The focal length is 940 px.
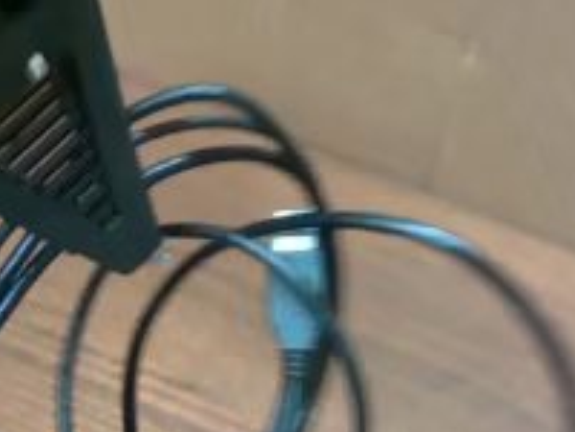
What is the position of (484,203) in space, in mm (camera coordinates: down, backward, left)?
(-10, -699, -136)

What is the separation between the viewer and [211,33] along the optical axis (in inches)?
29.20

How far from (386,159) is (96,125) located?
511mm

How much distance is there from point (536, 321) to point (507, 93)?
0.152 m

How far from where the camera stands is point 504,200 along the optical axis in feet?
2.269

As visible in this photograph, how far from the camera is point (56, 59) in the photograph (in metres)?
0.213

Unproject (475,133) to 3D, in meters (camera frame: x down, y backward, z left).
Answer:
(-0.058, -0.677, -0.127)

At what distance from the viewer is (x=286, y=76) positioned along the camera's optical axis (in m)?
0.729

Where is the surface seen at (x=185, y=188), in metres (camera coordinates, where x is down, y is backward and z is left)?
(-0.021, -0.687, 0.077)

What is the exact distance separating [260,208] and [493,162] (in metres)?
0.164

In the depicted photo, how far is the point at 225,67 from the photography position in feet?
2.467

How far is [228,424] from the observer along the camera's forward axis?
527 mm

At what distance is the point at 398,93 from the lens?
2.262 feet

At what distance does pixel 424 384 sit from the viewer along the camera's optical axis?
570mm

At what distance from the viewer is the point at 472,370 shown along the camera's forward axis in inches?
23.07
